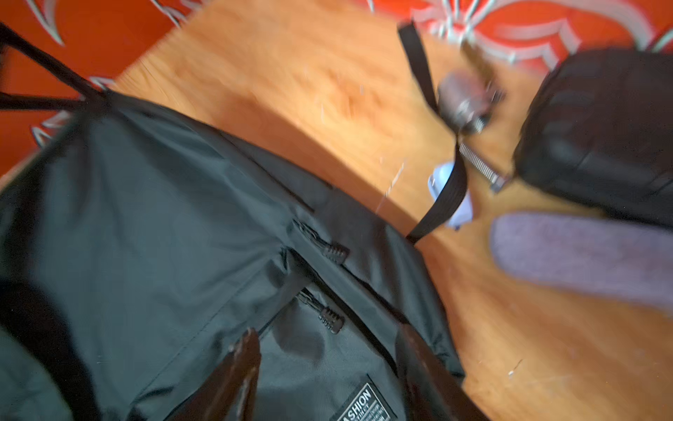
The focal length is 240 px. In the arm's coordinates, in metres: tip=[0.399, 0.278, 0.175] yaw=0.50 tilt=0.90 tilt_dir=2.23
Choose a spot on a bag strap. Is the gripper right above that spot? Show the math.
Bag strap: pixel (452, 195)
Going straight down, the gripper lands at: (355, 325)
Offset right in the picture ~ 0.101 m
Offset up in the picture ~ 0.107 m
Picture right, in the arm's axes = (cos(yaw), sin(yaw)) = (cos(0.50), sin(0.50)) = (0.878, 0.479)
Picture up, in the arm's axes = (-sin(yaw), cos(yaw)) = (-0.479, 0.878)
Move = offset right * picture right + offset up * picture up = 0.101 * (0.878, 0.479) + 0.107 * (-0.479, 0.878) = (0.037, 0.142) m
Target = tip + move = (0.399, 0.278) + (0.037, 0.142) = (0.436, 0.420) m
Distance to move = sqrt(0.037**2 + 0.142**2) = 0.147 m
Lined up (within 0.02 m)? 0.147 >= 0.02, so no
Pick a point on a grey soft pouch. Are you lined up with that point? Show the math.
Grey soft pouch: pixel (606, 258)
Going straight down, the gripper lands at: (355, 325)
Offset right in the picture ~ 0.207 m
Offset up in the picture ~ 0.047 m
Picture right, in the arm's axes = (cos(yaw), sin(yaw)) = (cos(0.50), sin(0.50)) = (0.878, 0.479)
Picture up, in the arm's axes = (-sin(yaw), cos(yaw)) = (-0.479, 0.878)
Move = offset right * picture right + offset up * picture up = 0.207 * (0.878, 0.479) + 0.047 * (-0.479, 0.878) = (0.159, 0.140) m
Target = tip + move = (0.399, 0.278) + (0.159, 0.140) = (0.558, 0.418) m
Distance to move = sqrt(0.159**2 + 0.140**2) = 0.212 m
Lined up (within 0.02 m)? 0.212 >= 0.02, so no
